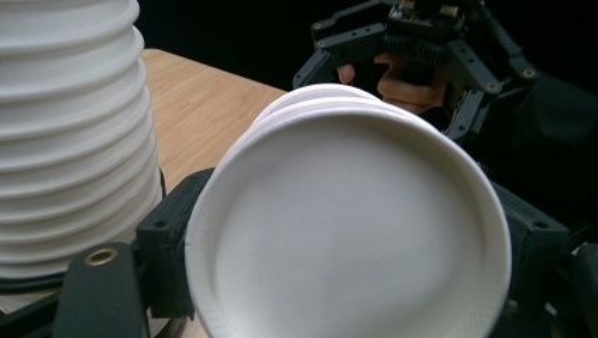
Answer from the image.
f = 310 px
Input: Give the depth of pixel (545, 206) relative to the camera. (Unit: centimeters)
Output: 37.1
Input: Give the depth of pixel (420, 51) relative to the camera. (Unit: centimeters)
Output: 19.8
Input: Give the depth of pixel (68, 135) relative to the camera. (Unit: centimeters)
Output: 10.2
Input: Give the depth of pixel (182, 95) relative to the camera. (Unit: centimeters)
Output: 49.2
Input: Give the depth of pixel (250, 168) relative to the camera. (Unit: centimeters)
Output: 6.6
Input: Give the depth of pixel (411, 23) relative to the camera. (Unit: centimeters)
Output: 19.3
